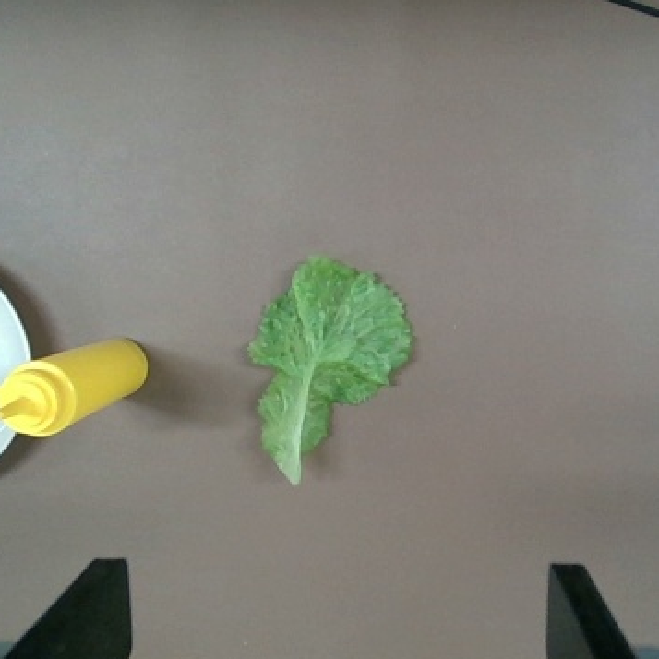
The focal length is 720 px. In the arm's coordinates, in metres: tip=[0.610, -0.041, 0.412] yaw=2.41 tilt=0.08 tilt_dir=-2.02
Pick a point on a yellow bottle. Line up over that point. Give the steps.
Yellow bottle: pixel (48, 392)
Spot straight below the gripper: (385, 375)
Error right in the image ≈ -0.199 m
Error up in the image ≈ 0.008 m, ignoring height (the point only appears below the landing spot because of the viewpoint)
Image right, in the arm's axes = (cos(yaw), sin(yaw)) = (cos(2.41), sin(2.41)) = (-0.744, 0.668)
Image up, in the arm's axes = (-sin(yaw), cos(yaw)) = (-0.668, -0.744)
Move = error right × image right + error up × image up = -0.199 × (-0.744, 0.668) + 0.008 × (-0.668, -0.744) = (0.143, -0.139) m
New position = tip + move = (0.610, -0.041) + (0.143, -0.139) = (0.753, -0.180) m
Length of the move = √(0.143² + (-0.139)²) = 0.199 m
Lined up before the move (within 0.02 m)? 0.199 ≥ 0.02, so no
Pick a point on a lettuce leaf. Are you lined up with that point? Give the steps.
Lettuce leaf: pixel (336, 335)
Spot straight below the gripper: (385, 375)
Error right in the image ≈ -0.037 m
Error up in the image ≈ 0.032 m
Image right, in the arm's axes = (cos(yaw), sin(yaw)) = (cos(2.41), sin(2.41)) = (-0.744, 0.668)
Image up, in the arm's axes = (-sin(yaw), cos(yaw)) = (-0.668, -0.744)
Move = error right × image right + error up × image up = -0.037 × (-0.744, 0.668) + 0.032 × (-0.668, -0.744) = (0.006, -0.049) m
New position = tip + move = (0.610, -0.041) + (0.006, -0.049) = (0.616, -0.090) m
Length of the move = √(0.006² + (-0.049)²) = 0.049 m
Lined up (within 0.02 m)? 0.049 ≥ 0.02, so no
